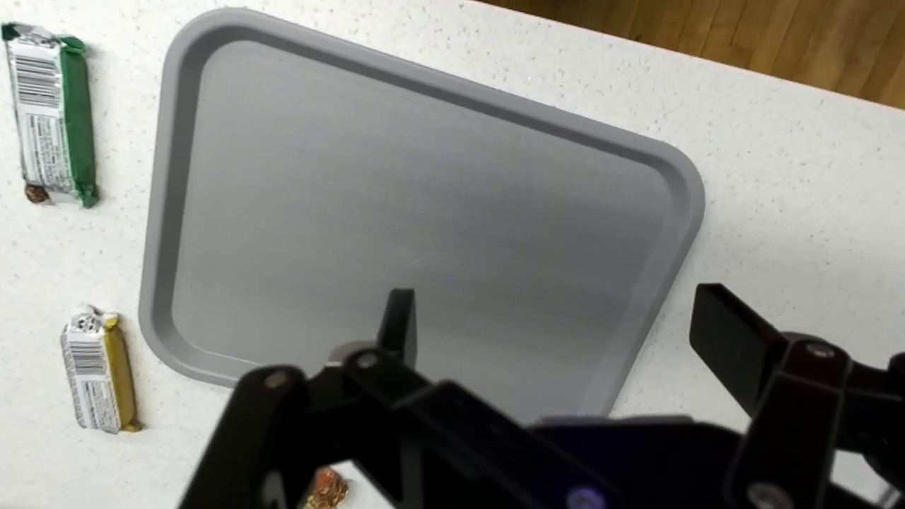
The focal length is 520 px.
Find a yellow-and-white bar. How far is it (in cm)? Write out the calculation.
Pixel: (100, 372)
Edges: (85, 309), (112, 433)
Span in the image = √((112 − 85)² + (433 − 309)²) = 127 px
True span ≈ 11.5 cm
Distance from the camera = focal length × true span / span in the image = 520 × 11.5 / 127 = 47.1 cm
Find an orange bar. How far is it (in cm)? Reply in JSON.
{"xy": [327, 488], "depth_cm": 49.1}
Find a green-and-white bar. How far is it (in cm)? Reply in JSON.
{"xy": [54, 116], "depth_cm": 36.2}
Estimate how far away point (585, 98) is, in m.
0.389
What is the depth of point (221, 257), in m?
0.424
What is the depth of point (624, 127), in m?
0.397
